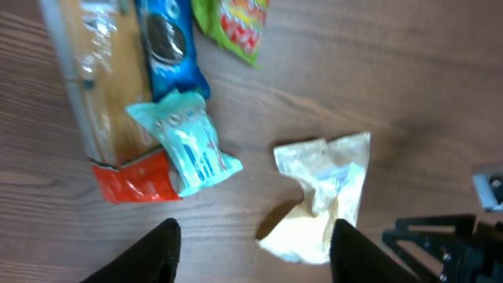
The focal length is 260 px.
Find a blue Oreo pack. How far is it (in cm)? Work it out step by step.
Location: (165, 15)
Edges: (147, 53), (193, 45)
Apparent span = sqrt((193 - 147)**2 + (53 - 45)**2) = 47 px
Actual span ~ 4.5 cm
Depth = focal length * actual span / apparent span = 260 * 4.5 / 47 = 24.9 cm
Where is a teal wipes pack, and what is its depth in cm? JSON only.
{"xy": [175, 119], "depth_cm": 24.5}
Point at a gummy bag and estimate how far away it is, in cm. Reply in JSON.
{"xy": [231, 19], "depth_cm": 22.4}
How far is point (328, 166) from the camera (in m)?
0.326
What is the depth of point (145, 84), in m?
0.251
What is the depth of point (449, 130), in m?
0.381
